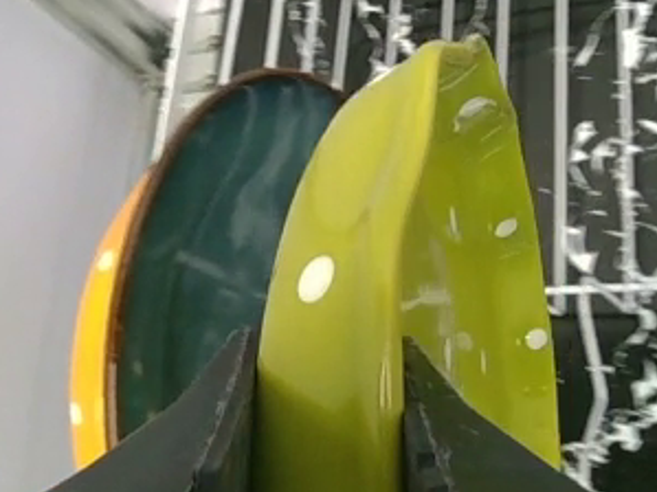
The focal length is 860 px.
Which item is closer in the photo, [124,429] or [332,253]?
[332,253]

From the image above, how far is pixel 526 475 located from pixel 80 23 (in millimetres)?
511

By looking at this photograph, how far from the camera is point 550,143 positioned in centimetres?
42.6

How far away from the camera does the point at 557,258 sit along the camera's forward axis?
0.41m

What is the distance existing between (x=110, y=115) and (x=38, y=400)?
0.19 m

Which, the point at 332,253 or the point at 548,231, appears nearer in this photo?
the point at 332,253

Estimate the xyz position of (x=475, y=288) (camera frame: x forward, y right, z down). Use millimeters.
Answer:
(229, 39, 11)

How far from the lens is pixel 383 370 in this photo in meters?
0.11

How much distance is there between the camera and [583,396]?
38.0cm

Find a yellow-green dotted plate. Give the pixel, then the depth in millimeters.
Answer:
(396,350), 113 millimeters

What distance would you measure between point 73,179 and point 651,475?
366 millimetres

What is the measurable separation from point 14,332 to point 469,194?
33.6 centimetres

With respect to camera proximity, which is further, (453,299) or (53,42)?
(53,42)

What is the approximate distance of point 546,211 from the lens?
16.34 inches

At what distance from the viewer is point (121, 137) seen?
0.57 metres

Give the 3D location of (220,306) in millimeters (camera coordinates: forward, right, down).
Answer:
(276, -34, 19)

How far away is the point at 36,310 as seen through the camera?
19.46 inches

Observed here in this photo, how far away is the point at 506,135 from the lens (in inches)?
8.86
